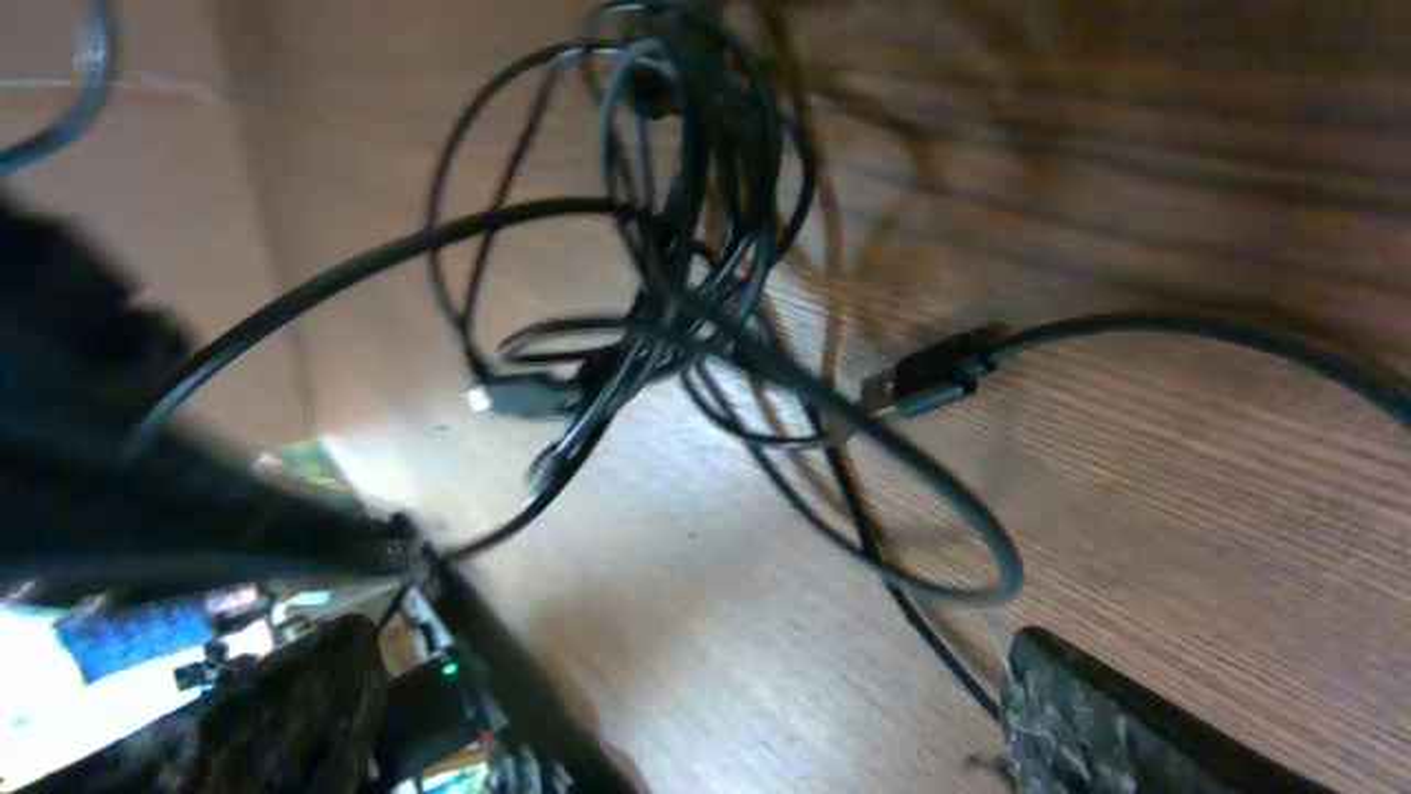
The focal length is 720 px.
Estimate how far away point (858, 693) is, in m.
0.217
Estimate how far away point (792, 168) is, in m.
0.184
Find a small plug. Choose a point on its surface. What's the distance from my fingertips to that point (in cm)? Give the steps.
Where the fingertips would meet: at (697, 657), depth: about 9.5 cm
Small plug: at (933, 378), depth: about 16.1 cm
Forward = object depth - fingertip depth = 16.1 - 9.5 = 6.6 cm
Right of the fingertips: about 5.3 cm
Down from the fingertips: about -3.9 cm
Straight-line distance = sqrt(forward^2 + right^2 + down^2) = sqrt(6.6^2 + 5.3^2 + (-3.9)^2) = 9.3 cm
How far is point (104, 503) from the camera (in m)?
0.119
